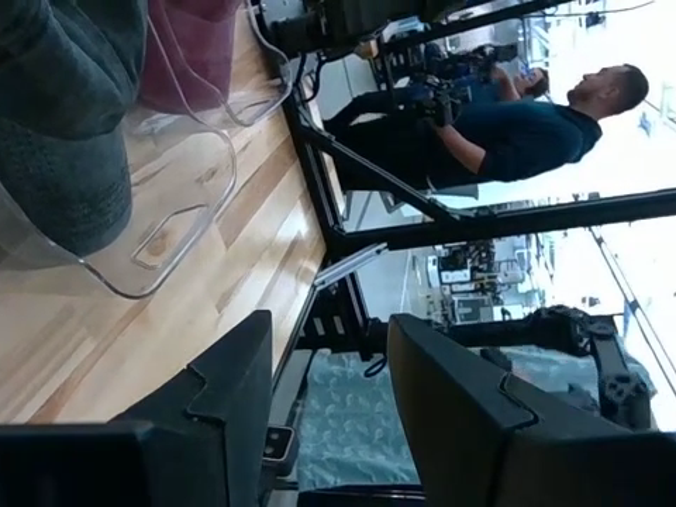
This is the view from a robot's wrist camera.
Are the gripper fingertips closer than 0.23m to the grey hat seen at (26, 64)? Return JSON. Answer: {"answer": true}
